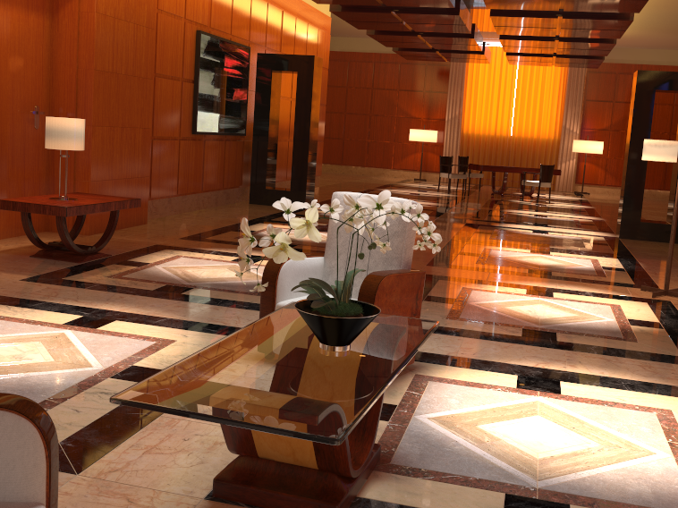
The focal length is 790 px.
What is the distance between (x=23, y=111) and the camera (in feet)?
26.7

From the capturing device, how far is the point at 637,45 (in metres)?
21.5

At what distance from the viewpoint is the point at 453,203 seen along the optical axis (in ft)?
53.2

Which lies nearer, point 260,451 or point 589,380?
point 260,451

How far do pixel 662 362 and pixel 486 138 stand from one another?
1897 cm

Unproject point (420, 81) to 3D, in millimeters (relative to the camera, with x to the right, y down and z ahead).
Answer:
(2467, -5191, 23736)

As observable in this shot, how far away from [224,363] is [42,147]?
6.56 meters

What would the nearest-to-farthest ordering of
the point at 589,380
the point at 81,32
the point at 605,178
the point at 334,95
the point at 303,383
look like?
the point at 303,383, the point at 589,380, the point at 81,32, the point at 605,178, the point at 334,95

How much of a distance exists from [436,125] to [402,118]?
1.06 meters

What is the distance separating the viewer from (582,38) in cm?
1487

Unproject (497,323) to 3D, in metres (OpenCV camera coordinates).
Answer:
(1.17, 0.51, 5.84)

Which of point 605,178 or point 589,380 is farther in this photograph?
point 605,178

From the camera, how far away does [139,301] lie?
18.8 feet

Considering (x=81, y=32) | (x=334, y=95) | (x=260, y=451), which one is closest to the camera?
(x=260, y=451)

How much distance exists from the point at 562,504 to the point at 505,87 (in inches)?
838

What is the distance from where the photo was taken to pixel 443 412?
3.88 meters

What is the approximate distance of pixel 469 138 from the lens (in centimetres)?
2357

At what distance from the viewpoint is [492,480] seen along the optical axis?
10.3 feet

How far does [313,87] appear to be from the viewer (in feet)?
42.0

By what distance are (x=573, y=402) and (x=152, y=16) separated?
7.30 metres

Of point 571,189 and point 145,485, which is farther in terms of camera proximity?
point 571,189

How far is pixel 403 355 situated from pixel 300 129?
1020 centimetres

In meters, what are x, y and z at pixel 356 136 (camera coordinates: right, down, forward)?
(0.54, -3.65, 24.44)
